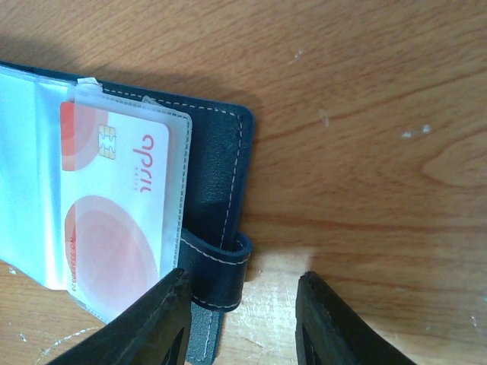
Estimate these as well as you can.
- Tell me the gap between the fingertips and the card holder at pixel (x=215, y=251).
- 1.6 cm
